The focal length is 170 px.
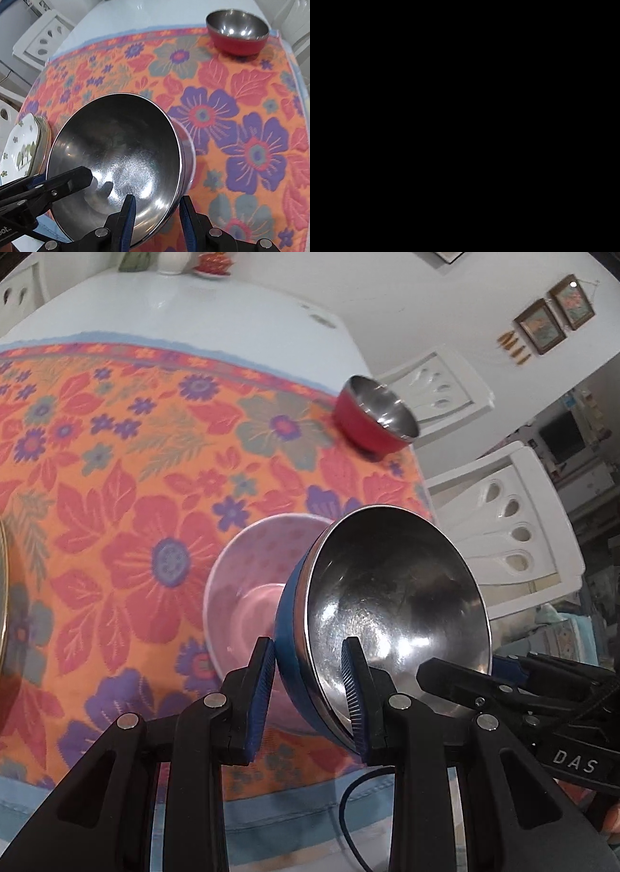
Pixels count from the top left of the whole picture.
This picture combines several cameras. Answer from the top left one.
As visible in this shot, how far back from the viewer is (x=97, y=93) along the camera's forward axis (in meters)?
0.34

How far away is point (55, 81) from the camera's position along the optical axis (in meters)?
0.43

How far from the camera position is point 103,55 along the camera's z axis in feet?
1.31

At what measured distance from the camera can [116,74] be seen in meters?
0.34

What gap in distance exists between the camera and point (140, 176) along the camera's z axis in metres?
0.15

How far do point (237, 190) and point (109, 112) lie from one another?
17.1 centimetres

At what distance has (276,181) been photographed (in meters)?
0.17

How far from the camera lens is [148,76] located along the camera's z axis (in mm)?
312

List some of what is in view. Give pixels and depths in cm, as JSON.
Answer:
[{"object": "red steel bowl", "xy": [237, 30], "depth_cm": 27.5}]

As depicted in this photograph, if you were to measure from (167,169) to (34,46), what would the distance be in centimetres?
82.5

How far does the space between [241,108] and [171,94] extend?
113 millimetres

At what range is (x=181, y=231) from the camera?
0.18 m

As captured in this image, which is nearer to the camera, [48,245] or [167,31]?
[48,245]

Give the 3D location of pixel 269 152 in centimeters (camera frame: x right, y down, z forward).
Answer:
(15.2, 2.9, 18.7)

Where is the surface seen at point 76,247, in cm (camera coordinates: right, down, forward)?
(-3.8, 5.6, 5.9)

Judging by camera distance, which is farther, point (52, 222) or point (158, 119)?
point (52, 222)

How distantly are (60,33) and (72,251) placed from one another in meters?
0.95

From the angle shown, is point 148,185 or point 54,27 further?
point 54,27
